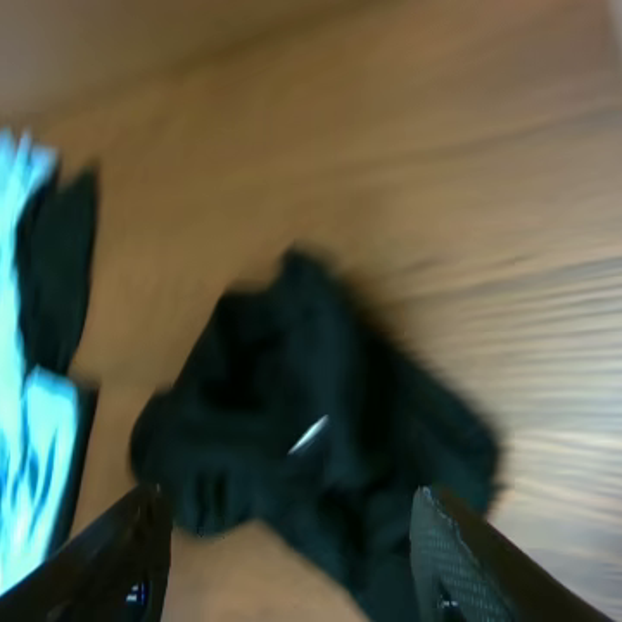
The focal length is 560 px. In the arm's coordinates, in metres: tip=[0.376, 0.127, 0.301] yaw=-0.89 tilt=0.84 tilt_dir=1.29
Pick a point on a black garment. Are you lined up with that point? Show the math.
Black garment: pixel (291, 363)
Spot straight below the gripper: (559, 461)
Error right in the picture ≈ -0.166 m
Error up in the picture ≈ 0.067 m
Picture right, in the arm's axes = (cos(yaw), sin(yaw)) = (cos(-0.89), sin(-0.89)) = (0.629, -0.777)
Picture up, in the arm's axes = (-sin(yaw), cos(yaw)) = (0.777, 0.629)
Move = error right · picture right + error up · picture up = -0.166 · (0.629, -0.777) + 0.067 · (0.777, 0.629) = (-0.052, 0.171) m
Goal = tip + move = (0.376, 0.127) + (-0.052, 0.171) = (0.324, 0.298) m
Length of the move = √((-0.052)² + 0.171²) = 0.179 m
Lined up (within 0.02 m)? 0.179 ≥ 0.02, so no
